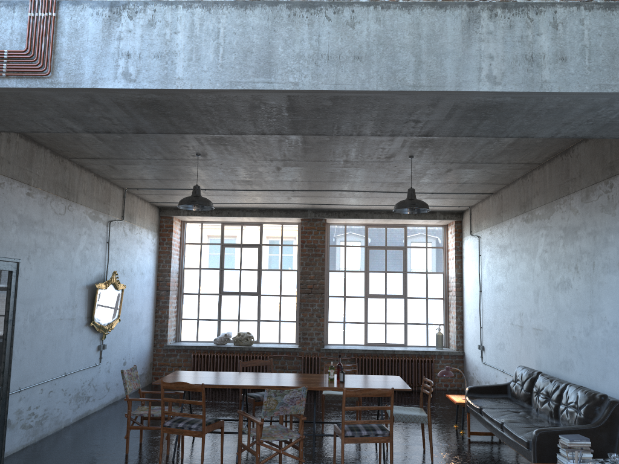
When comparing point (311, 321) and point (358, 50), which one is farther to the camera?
point (311, 321)

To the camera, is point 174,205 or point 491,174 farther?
point 174,205

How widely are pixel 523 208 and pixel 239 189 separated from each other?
4898 mm

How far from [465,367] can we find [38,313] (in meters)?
8.44

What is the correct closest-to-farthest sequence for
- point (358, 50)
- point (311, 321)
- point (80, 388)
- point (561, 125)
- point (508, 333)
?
point (358, 50)
point (561, 125)
point (80, 388)
point (508, 333)
point (311, 321)

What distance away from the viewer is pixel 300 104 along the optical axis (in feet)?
13.4

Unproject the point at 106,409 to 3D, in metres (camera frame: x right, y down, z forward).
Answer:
(-3.42, 2.99, 9.01)

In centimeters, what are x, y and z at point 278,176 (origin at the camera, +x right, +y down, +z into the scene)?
(-50, -90, 876)

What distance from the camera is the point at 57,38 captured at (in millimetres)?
3890

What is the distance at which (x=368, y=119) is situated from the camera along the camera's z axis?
440 cm

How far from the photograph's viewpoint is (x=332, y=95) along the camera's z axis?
153 inches

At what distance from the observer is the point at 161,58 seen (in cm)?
385

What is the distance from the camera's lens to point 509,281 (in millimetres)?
8844

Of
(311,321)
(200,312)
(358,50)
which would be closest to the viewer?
(358,50)

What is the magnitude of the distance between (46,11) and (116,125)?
42.4 inches

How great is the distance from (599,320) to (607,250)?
0.80 m

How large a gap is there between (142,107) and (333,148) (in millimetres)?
3237

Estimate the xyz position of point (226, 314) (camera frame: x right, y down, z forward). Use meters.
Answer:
(-1.95, 1.95, 12.69)

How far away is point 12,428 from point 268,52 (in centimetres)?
562

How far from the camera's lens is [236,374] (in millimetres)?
7280

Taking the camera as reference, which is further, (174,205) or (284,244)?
(284,244)

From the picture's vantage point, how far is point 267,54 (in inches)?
151

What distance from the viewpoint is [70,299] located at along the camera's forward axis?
794cm
